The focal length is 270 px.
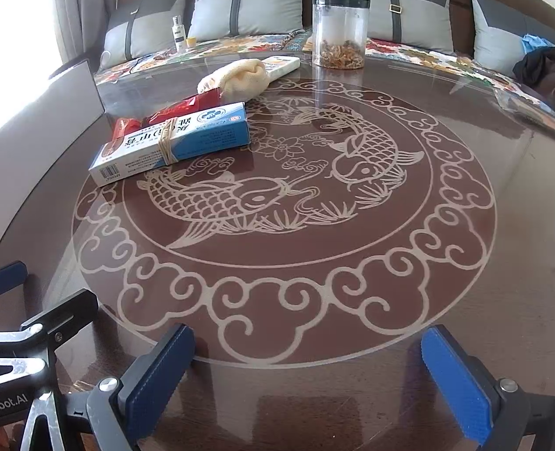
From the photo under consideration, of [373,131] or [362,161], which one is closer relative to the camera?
[362,161]

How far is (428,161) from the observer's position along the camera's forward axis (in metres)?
0.187

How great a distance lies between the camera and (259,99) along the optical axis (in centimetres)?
27.7

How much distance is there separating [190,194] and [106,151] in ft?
0.342

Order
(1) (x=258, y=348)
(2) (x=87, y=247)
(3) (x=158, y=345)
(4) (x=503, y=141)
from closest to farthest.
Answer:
1. (3) (x=158, y=345)
2. (1) (x=258, y=348)
3. (2) (x=87, y=247)
4. (4) (x=503, y=141)

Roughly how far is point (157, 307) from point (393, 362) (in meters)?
0.117

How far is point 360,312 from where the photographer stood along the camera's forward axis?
0.115 m

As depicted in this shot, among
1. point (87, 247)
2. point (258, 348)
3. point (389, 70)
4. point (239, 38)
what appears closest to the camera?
point (258, 348)

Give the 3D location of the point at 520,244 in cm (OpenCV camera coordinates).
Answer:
(16.3, 0.9, 12.8)

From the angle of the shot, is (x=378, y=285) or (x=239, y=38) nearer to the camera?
(x=378, y=285)

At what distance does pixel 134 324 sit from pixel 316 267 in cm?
10.1

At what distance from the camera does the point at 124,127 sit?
0.220m

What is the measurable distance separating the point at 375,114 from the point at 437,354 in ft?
0.747

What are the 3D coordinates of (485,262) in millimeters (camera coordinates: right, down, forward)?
(122, 20, 123)

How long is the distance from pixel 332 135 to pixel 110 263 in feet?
0.631

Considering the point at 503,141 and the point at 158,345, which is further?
the point at 503,141

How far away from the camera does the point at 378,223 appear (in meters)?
0.149

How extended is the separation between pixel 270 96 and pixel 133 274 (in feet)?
0.769

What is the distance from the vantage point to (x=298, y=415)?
0.290 feet

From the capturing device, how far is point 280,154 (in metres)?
0.200

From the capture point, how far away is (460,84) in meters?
0.338

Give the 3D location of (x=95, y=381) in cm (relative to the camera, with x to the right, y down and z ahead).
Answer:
(-9.8, 7.6, 9.9)

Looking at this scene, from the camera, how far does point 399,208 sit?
0.511 feet
